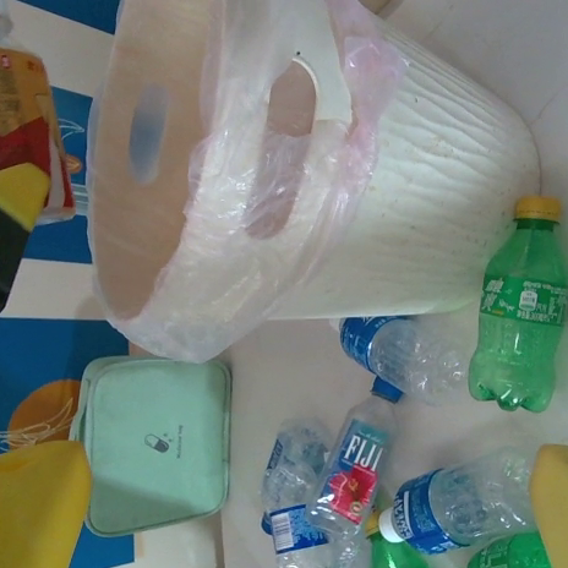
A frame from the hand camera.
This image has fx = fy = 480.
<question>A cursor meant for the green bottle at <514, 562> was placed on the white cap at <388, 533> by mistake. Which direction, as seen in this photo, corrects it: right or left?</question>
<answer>Right</answer>
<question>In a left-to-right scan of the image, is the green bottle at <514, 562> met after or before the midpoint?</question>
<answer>After</answer>
